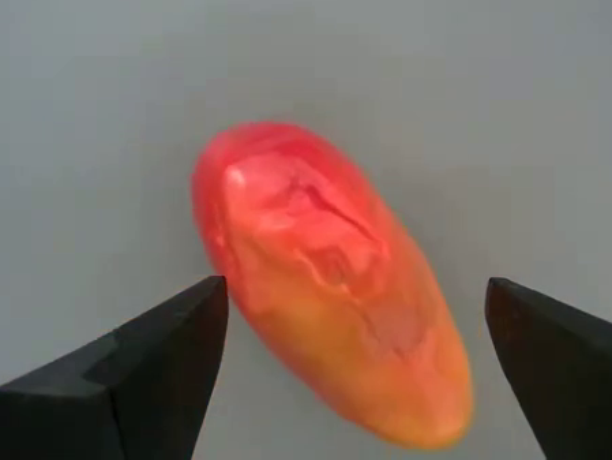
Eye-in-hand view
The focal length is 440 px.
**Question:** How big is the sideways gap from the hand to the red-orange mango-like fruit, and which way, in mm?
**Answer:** left: 7 millimetres

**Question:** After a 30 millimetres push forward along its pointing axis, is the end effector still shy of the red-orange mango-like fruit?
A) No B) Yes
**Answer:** A

